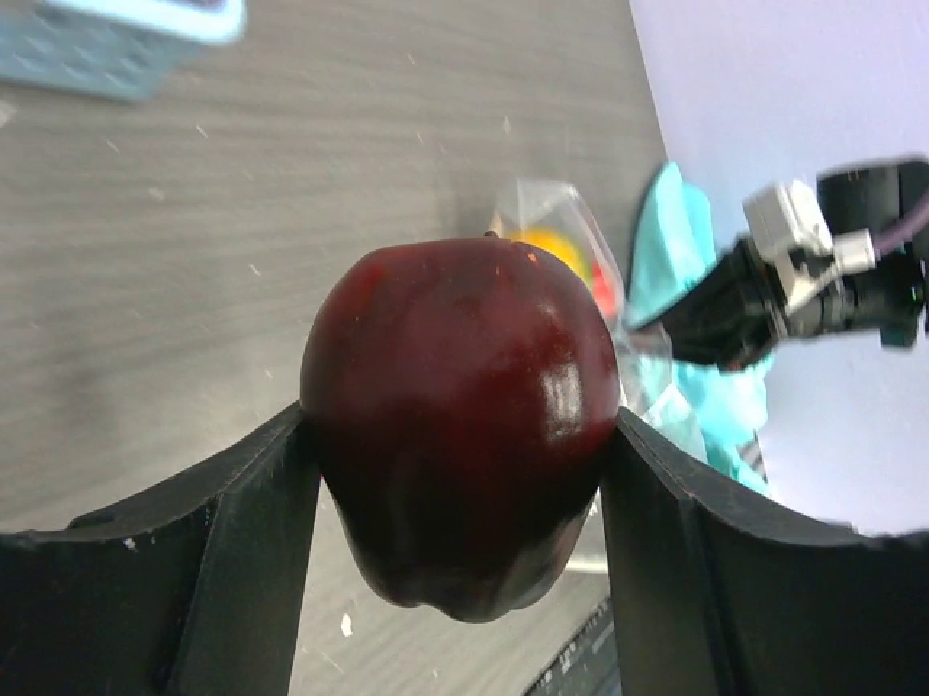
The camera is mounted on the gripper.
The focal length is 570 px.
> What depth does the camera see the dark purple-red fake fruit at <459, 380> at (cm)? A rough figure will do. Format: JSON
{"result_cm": 10}
